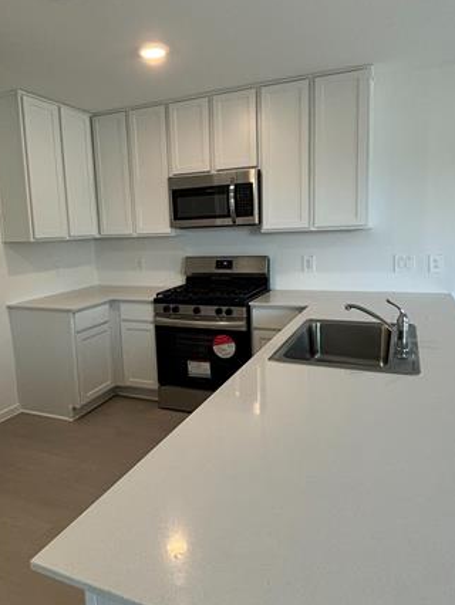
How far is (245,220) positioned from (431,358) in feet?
6.17

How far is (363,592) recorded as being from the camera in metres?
0.71

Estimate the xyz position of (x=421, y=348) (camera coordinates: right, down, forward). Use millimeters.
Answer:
(810, 191, 1939)

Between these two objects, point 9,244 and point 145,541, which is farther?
point 9,244

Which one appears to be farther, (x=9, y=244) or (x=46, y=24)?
(x=9, y=244)

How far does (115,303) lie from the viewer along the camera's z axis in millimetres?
3643

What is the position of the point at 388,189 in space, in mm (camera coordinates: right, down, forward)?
(1160, -835, 3287)

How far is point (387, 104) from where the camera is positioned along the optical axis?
3.22 m

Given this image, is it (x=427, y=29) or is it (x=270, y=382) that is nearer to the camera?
(x=270, y=382)

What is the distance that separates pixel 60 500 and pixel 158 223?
222 centimetres

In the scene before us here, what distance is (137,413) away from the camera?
3.49 metres

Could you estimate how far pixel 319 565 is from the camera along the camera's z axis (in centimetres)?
76

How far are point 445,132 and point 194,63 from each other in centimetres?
181

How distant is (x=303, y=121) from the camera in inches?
123

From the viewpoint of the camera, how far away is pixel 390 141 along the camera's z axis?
324 centimetres

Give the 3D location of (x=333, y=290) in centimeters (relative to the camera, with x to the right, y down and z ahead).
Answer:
(81, -10, 353)

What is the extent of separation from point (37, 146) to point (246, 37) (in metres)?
1.77

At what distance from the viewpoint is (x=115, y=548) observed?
789mm

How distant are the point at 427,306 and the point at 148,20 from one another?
2.28m

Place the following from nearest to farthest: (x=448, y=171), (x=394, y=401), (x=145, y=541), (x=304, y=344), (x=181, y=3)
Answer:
(x=145, y=541), (x=394, y=401), (x=181, y=3), (x=304, y=344), (x=448, y=171)

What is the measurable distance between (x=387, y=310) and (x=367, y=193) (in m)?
0.85

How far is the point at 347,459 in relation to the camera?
1086mm

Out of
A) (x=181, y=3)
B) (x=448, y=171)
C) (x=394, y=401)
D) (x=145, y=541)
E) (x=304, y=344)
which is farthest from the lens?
(x=448, y=171)
